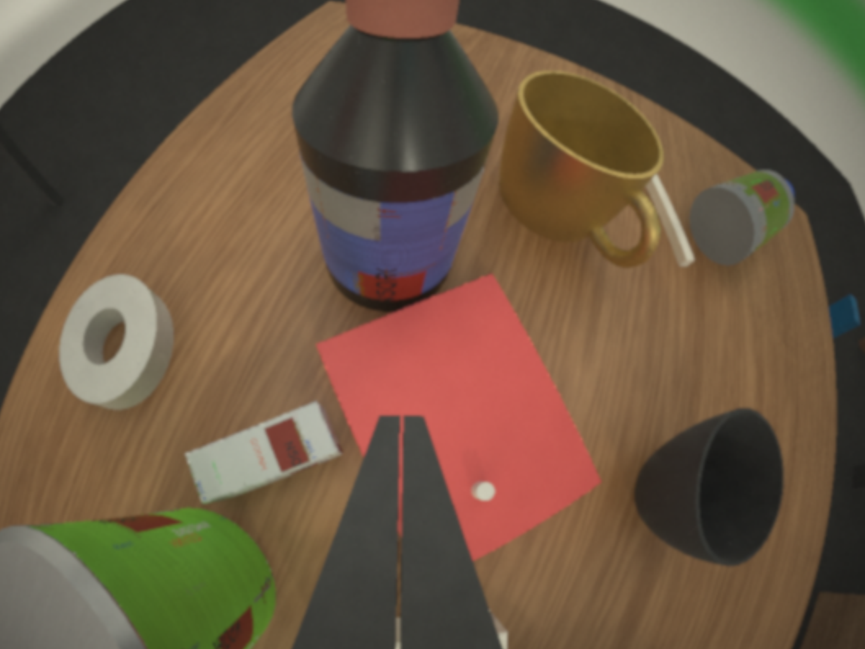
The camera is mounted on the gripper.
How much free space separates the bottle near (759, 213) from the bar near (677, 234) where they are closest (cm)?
1.5
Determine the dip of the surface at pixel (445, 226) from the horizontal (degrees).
90
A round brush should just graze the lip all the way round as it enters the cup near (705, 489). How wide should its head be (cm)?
6.7
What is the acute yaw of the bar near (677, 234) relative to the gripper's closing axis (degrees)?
85
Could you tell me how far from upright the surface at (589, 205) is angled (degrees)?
3
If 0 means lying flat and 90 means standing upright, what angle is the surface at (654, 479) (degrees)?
77
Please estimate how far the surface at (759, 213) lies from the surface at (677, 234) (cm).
6.8
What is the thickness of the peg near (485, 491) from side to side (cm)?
0.7
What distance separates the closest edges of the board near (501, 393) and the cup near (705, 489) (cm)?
2.6
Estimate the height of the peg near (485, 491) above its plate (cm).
0.9
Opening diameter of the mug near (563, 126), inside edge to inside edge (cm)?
8.1
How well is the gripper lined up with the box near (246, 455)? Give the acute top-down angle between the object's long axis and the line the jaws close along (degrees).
26
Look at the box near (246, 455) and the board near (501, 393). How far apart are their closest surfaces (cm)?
0.8
